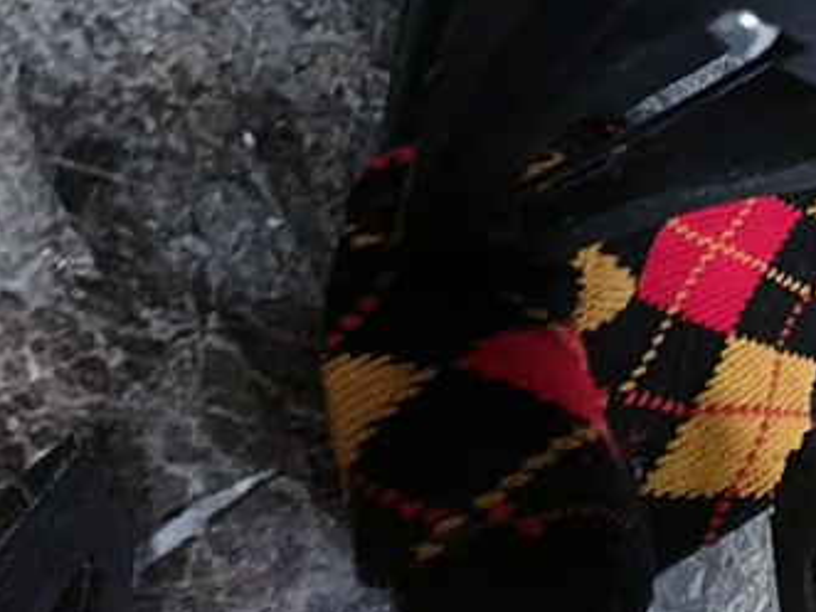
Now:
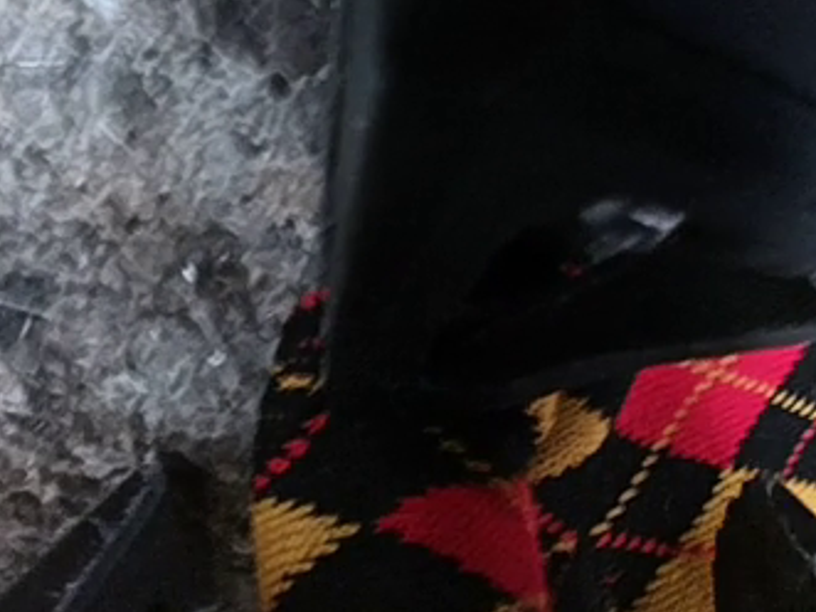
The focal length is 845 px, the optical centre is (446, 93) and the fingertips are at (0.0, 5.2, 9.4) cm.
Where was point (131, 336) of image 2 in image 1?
[196, 198]
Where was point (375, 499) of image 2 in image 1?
[451, 344]
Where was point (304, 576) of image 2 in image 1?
[389, 420]
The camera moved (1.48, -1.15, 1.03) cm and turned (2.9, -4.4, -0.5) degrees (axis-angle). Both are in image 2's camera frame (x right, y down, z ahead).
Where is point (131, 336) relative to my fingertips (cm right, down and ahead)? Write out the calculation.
Match in image 1: (196, 198)
Lens distortion: too large to triangulate
Estimated depth ~ 9.8 cm
Right of the camera ~ -3.9 cm
Down from the camera ~ 3.1 cm
From the fingertips = (right, down, depth) - fingertips = (-3.9, 3.1, 9.8) - (0.0, 5.2, 9.4) = (-3.9, -2.1, 0.4) cm
Between the fingers? maybe
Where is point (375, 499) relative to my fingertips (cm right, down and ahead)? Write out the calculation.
Match in image 1: (451, 344)
Lens distortion: significant, but it mostly cancels in the depth
Corrected for the turn = (451, 344) rotated by (-2.9, 4.4, 0.5) degrees = (514, 393)
Parallax in x = 514 - 375 = 139 px
Pixels from centre = 514 - 446 = 68 px
Depth = (focal length * move right - pixels from centre * move ahead) / parallax = (845 * 1.48 - 68 * 1.03) / 139 = (1250.6 - 70.04) / 139 = 1180.56 / 139 = 8.5 cm
Right of the camera ~ -0.8 cm
Down from the camera ~ 4.4 cm
From the fingertips = (right, down, depth) - fingertips = (-0.8, 4.4, 8.5) - (0.0, 5.2, 9.4) = (-0.8, -0.8, -0.9) cm
Between the fingers? maybe
